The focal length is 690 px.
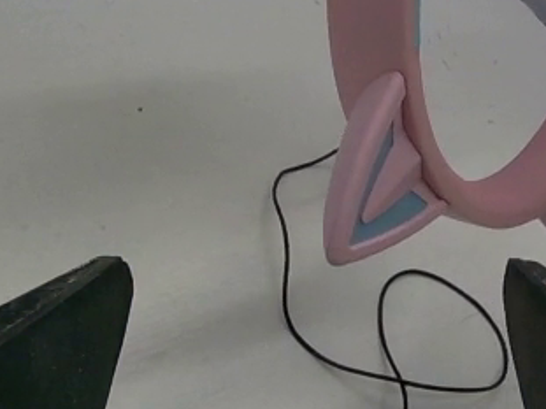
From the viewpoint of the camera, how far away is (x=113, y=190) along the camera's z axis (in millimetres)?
416

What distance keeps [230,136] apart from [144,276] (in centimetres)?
12.8

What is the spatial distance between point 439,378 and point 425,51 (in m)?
0.32

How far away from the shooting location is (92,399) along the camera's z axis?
0.445 feet

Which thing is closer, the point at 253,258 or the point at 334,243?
the point at 334,243

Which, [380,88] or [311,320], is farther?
[311,320]

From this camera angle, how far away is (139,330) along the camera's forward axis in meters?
0.37

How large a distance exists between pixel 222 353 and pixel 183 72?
0.707 ft

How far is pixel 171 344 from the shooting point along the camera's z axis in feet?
1.21

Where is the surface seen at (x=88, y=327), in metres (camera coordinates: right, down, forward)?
(-0.034, 0.023, 0.133)

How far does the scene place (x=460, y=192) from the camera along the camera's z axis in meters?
0.22

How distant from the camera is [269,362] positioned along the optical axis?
37.8cm

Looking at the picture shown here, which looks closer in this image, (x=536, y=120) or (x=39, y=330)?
(x=39, y=330)

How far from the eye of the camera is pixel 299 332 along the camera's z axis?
39.5 cm

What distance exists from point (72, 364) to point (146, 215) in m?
0.29

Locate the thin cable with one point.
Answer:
(399,378)

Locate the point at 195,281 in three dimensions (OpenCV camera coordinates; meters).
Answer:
(-0.043, 0.044, 0.395)

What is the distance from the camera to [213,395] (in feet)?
1.17
